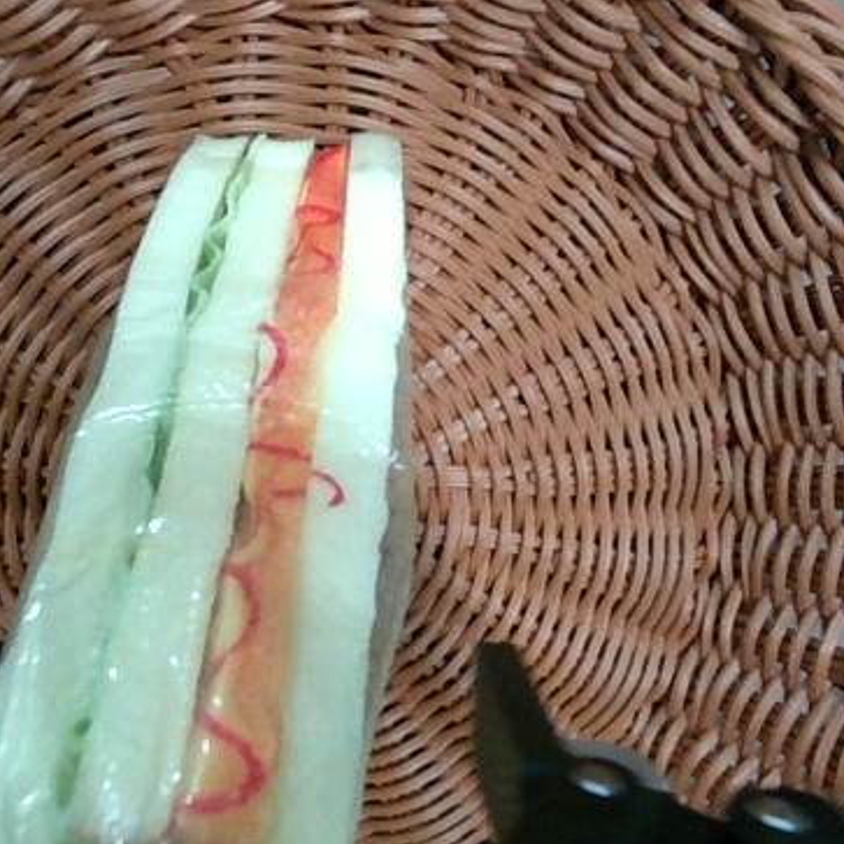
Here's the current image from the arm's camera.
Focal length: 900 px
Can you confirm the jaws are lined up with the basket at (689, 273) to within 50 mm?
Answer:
no
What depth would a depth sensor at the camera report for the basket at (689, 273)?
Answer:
Depth: 213 mm.
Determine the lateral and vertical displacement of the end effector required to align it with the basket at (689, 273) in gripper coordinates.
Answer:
Move the gripper 99 mm right and 68 mm up.
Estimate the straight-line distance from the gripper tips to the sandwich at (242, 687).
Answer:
It measures 46 mm.
